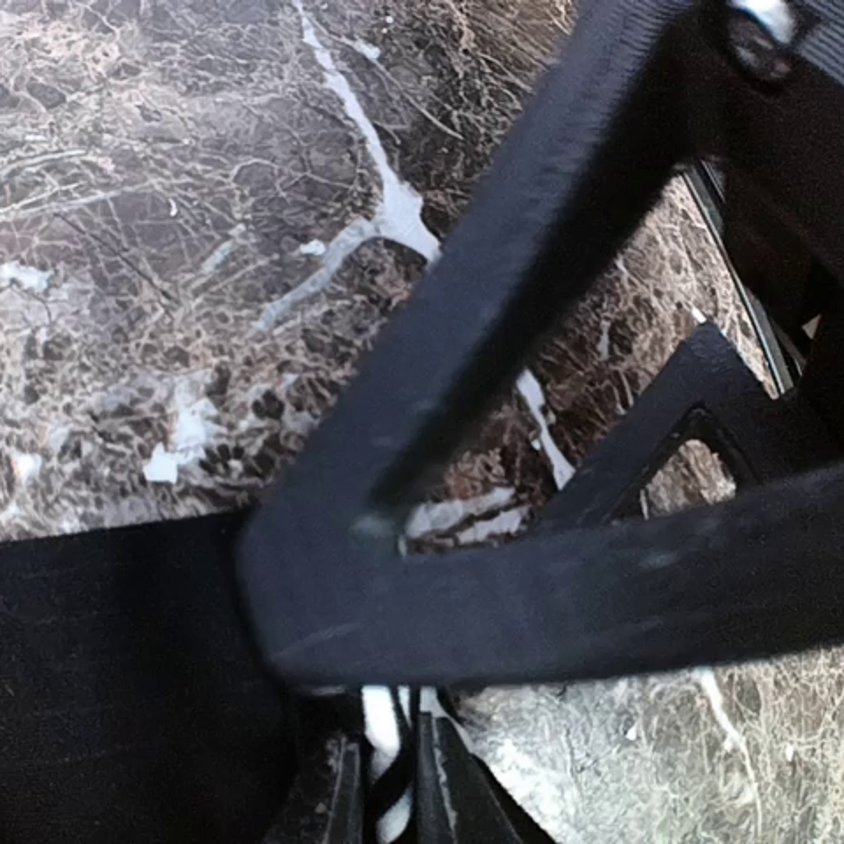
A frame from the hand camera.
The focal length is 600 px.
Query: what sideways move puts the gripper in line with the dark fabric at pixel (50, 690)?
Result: Left by 5.6 centimeters
